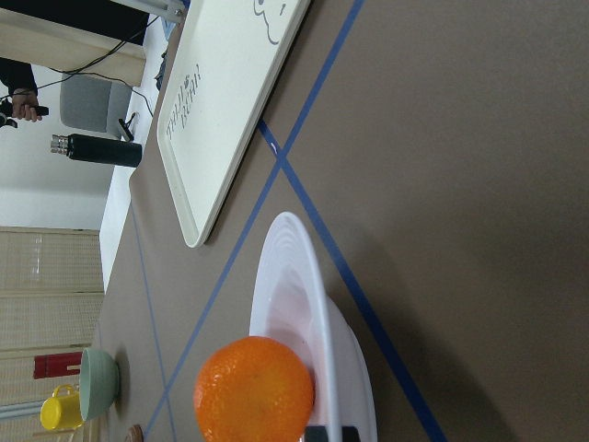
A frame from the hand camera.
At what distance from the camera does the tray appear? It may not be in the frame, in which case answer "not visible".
44.8 centimeters
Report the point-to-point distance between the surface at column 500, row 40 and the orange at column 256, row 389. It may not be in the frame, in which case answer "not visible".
20.1 centimeters
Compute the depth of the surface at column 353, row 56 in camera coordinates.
28.8 centimeters
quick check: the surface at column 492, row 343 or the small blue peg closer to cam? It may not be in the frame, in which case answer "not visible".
not visible
